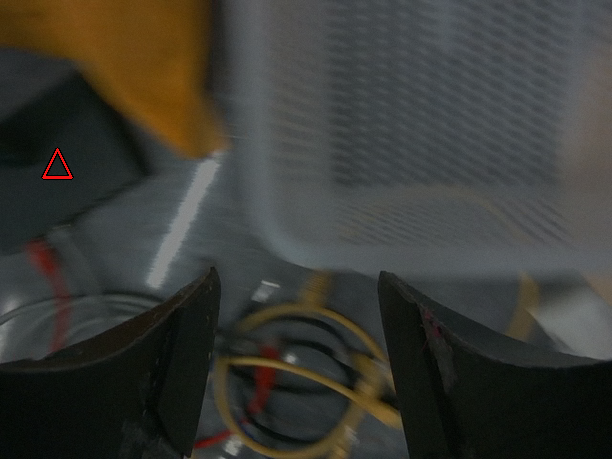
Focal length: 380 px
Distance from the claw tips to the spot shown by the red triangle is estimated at 28.7 centimeters.
